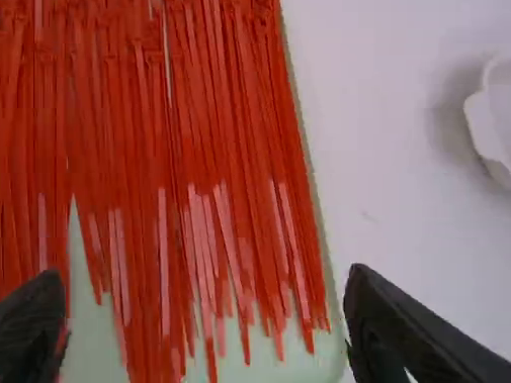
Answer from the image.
The side offset from the fingertips to the white dish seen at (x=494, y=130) works out to 24.9 cm to the right.
The lateral correction needed for the pale green tray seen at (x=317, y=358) is to the right.
The forward offset of the pale green tray from the gripper's fingertips along the approach axis is 12.6 cm.
